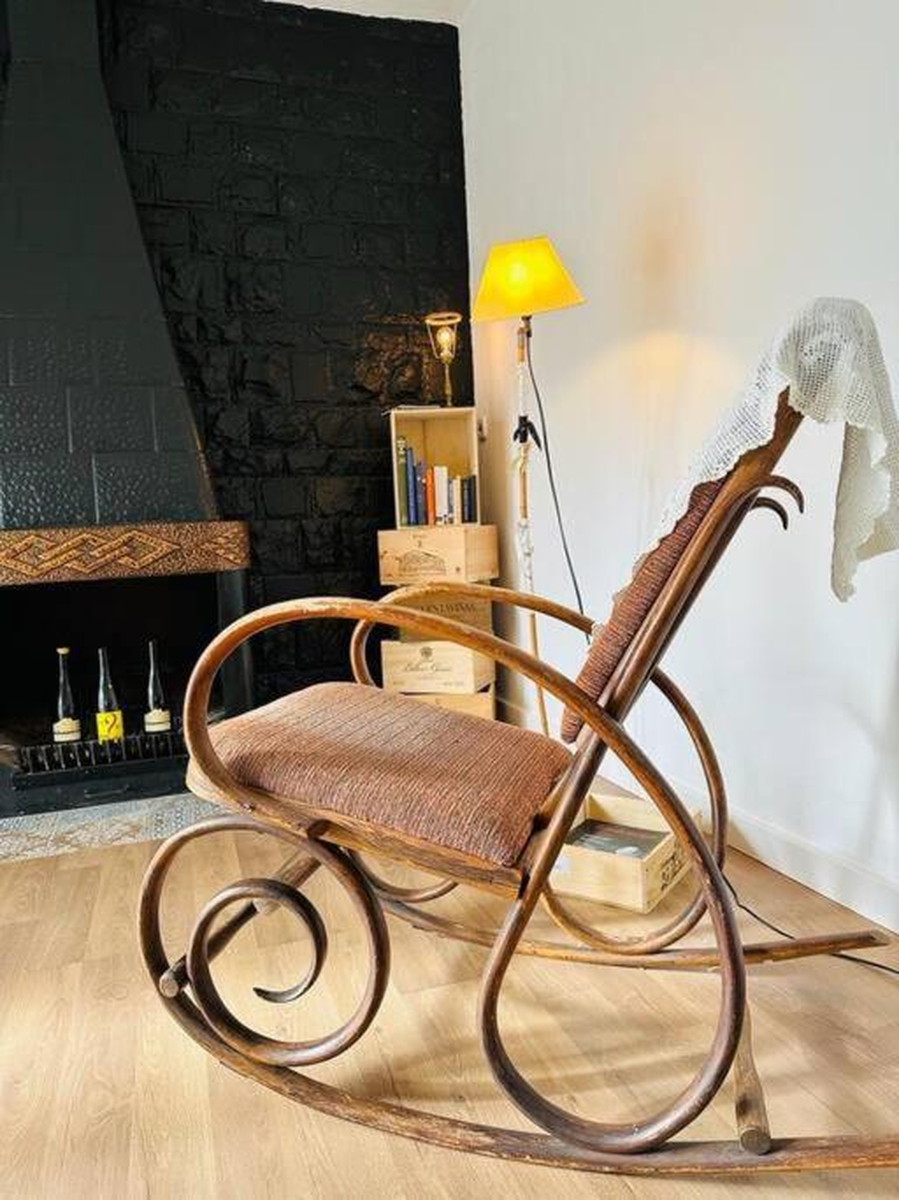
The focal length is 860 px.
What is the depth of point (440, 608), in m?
3.15
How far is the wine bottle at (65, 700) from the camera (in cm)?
267.6
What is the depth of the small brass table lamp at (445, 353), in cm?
314.5
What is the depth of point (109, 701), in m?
2.70
